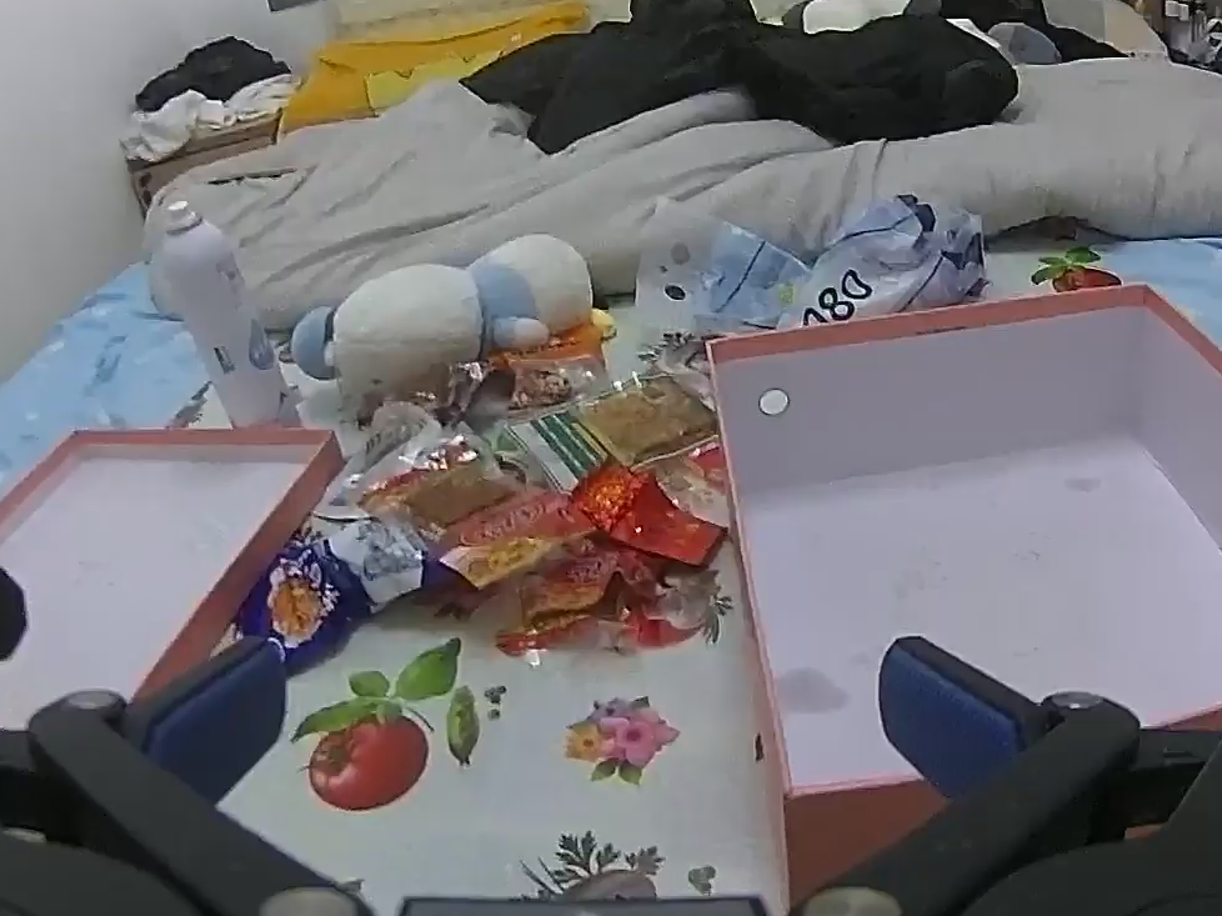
- the plush toy at column 412, row 319 overall length: 268 mm
- camera-to-pink box at column 1057, row 489 distance: 554 mm
